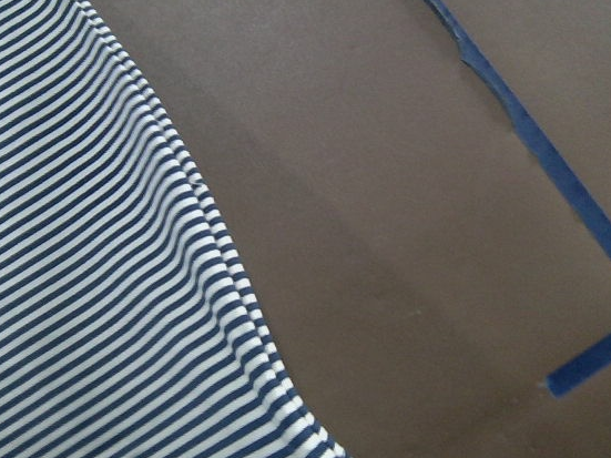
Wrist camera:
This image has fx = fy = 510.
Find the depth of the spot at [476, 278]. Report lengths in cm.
22.5 centimeters or so.
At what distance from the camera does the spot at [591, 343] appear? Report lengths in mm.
Approximately 218 millimeters.
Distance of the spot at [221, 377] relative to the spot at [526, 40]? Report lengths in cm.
approx 20.4 centimeters
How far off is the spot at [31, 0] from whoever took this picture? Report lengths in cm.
I'd estimate 24.9 centimeters.
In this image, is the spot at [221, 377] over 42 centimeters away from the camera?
no
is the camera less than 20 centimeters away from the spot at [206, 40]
no
